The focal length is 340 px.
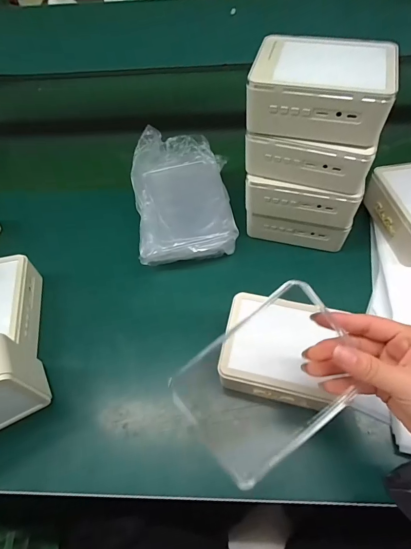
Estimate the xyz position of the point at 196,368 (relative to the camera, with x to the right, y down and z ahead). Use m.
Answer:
(-0.011, 0.111, 0.407)

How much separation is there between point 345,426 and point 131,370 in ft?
0.93

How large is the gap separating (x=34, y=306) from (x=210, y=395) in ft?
0.84

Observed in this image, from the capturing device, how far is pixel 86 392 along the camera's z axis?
1.357ft

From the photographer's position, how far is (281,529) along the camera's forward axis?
1.725 ft

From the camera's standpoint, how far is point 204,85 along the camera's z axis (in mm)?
863

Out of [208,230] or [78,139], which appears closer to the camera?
[208,230]

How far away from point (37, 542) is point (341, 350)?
629mm

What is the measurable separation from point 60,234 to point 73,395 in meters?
0.25

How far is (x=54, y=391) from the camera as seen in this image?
1.352 feet

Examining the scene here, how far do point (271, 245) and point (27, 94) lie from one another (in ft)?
2.33

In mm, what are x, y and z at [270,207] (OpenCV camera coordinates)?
(85, -88, 451)

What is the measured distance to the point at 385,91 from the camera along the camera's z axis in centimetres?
31.4

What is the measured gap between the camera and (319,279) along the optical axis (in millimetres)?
495

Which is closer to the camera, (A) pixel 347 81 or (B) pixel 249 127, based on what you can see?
(A) pixel 347 81

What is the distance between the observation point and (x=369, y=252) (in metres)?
0.49

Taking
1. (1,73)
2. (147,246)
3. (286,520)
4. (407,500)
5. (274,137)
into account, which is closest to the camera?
(407,500)

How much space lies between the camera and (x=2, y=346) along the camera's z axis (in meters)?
0.34

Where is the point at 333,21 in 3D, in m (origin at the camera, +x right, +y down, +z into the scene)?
(0.461, -0.912, 1.241)

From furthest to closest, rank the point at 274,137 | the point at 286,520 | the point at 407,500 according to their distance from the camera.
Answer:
the point at 286,520
the point at 274,137
the point at 407,500

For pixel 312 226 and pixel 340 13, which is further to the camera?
pixel 340 13

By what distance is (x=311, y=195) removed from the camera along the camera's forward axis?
1.373 feet

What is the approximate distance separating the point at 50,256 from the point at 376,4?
1.45m
